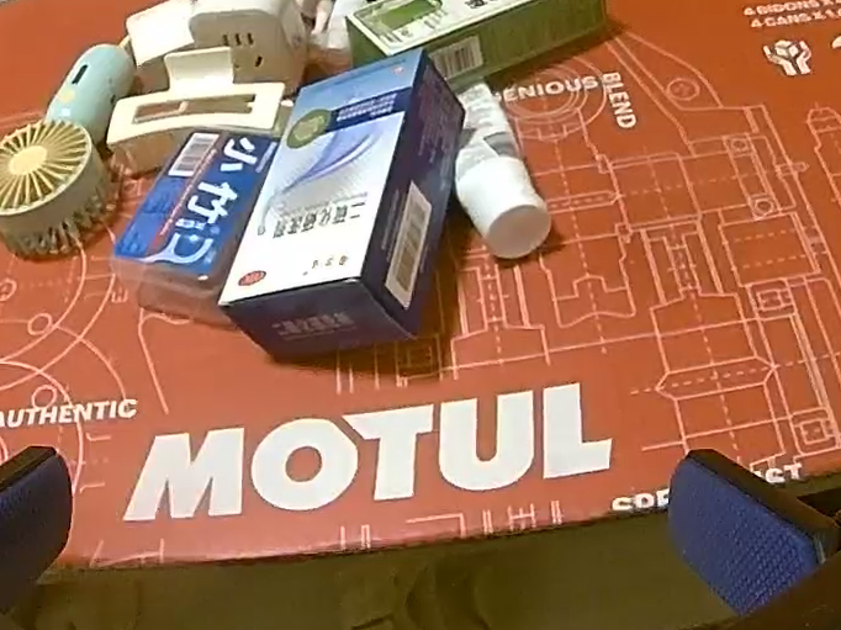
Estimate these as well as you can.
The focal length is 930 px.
The real width of the blue toothpaste box at pixel (334, 259) is roughly 73 millimeters.
The white tube at pixel (498, 199) lies at roughly 353 millimeters from the camera.
Checking the green box at pixel (492, 15) against the blue toothpaste box at pixel (334, 259), the one with less depth is the blue toothpaste box.
